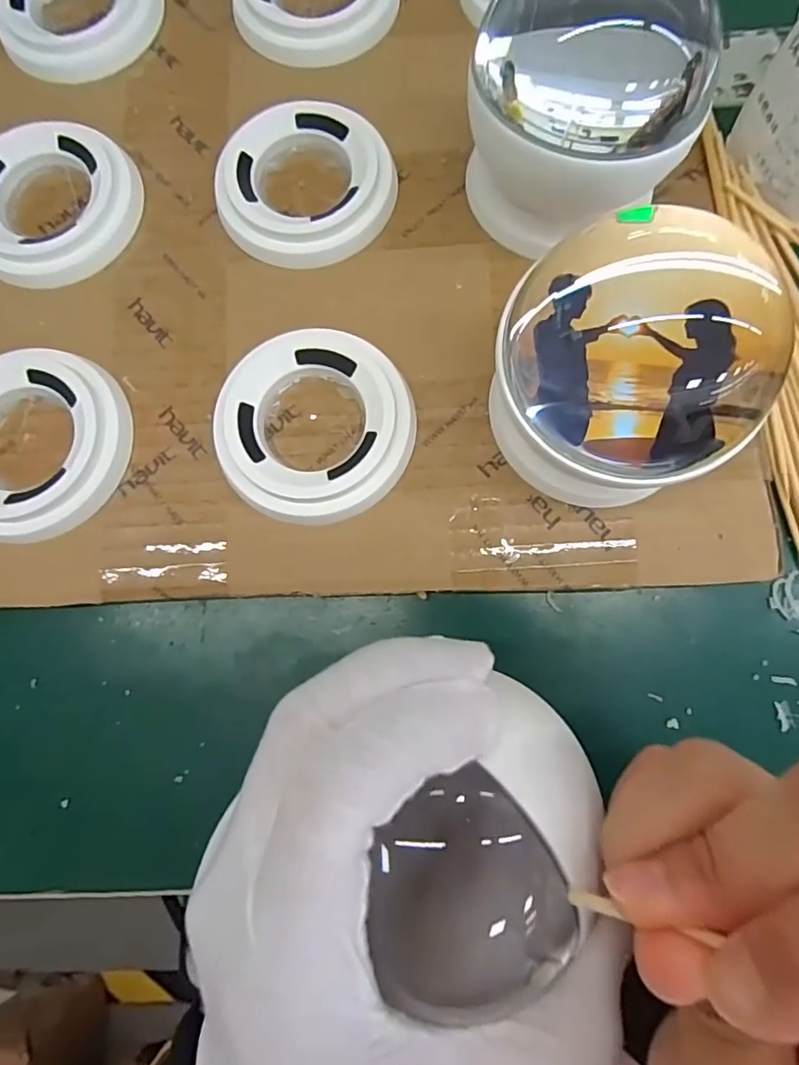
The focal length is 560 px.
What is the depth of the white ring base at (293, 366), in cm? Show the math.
Edges: (211, 426), (416, 426)
Physical size ≈ 7.4 cm
Size in pixels = 416 - 211 = 205 px
Depth = focal length · physical size / size in pixels = 560 · 7.4 / 205 = 20.2 cm
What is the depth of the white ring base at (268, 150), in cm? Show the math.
Edges: (214, 184), (398, 184)
Physical size ≈ 7.4 cm
Size in pixels = 398 - 214 = 184 px
Depth = focal length · physical size / size in pixels = 560 · 7.4 / 184 = 22.5 cm
